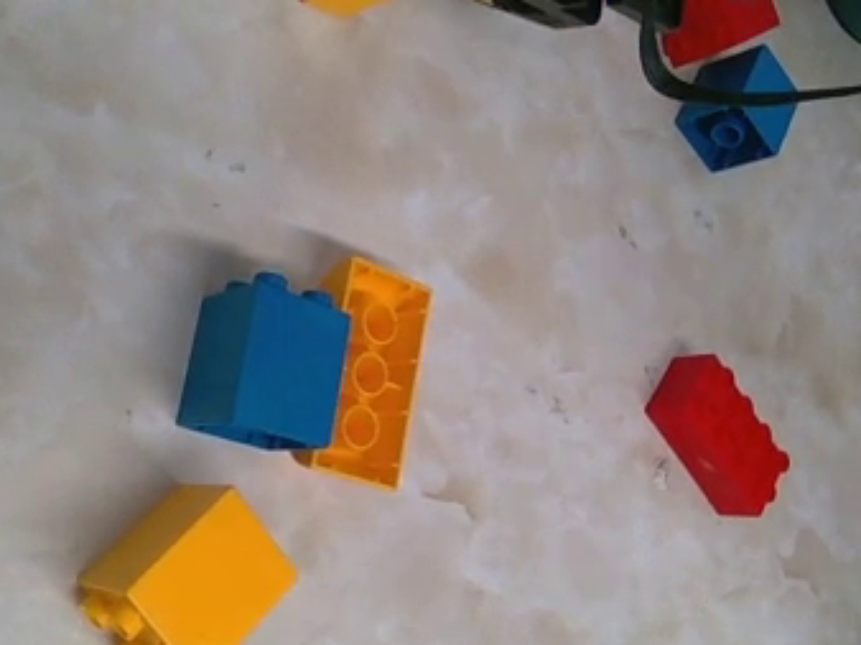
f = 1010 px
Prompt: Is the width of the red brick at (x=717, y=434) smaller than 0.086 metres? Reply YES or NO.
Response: YES

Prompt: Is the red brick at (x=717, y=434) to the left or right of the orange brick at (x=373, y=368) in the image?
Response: right

